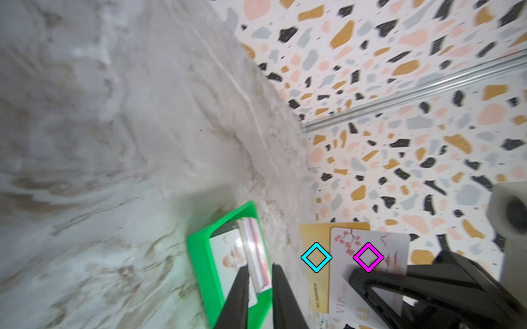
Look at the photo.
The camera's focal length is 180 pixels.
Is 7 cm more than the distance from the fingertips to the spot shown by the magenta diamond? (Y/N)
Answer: N
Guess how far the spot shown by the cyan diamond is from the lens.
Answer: 15.9 cm.
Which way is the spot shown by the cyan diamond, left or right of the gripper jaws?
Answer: Right!
